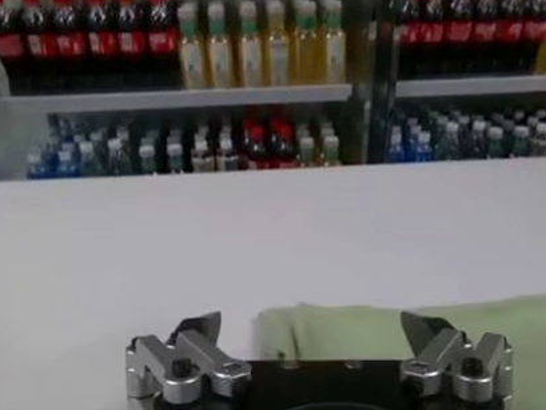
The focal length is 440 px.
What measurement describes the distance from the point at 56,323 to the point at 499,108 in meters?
1.499

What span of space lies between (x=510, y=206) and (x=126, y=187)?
367 mm

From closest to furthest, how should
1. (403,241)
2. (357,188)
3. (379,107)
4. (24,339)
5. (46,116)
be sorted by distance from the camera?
1. (24,339)
2. (403,241)
3. (357,188)
4. (379,107)
5. (46,116)

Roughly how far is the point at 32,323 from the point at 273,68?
96.0cm

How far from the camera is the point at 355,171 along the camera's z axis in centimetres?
46.4

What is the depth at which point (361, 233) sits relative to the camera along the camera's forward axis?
362 millimetres

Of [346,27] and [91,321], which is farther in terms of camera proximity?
[346,27]

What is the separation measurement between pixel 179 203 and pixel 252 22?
81.4cm

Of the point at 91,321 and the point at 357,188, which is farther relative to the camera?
the point at 357,188

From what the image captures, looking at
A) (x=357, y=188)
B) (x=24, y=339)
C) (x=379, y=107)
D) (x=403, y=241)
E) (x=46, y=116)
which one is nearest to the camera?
(x=24, y=339)

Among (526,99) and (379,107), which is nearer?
(379,107)

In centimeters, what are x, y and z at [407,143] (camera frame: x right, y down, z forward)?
(39.0, -17.7, 126.4)

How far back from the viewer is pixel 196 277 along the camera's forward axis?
0.318m

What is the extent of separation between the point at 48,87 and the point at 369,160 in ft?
2.712

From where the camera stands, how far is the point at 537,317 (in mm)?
271

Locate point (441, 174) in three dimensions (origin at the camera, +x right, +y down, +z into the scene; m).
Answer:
(0.176, -0.032, 0.454)

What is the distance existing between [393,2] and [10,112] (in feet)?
3.179

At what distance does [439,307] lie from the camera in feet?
0.928

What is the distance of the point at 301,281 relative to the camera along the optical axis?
1.018 ft

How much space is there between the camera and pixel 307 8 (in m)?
1.097

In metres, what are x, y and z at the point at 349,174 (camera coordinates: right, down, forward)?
(0.080, -0.032, 0.458)

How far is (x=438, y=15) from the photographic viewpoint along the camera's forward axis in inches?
44.05

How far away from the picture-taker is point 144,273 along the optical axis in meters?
0.323
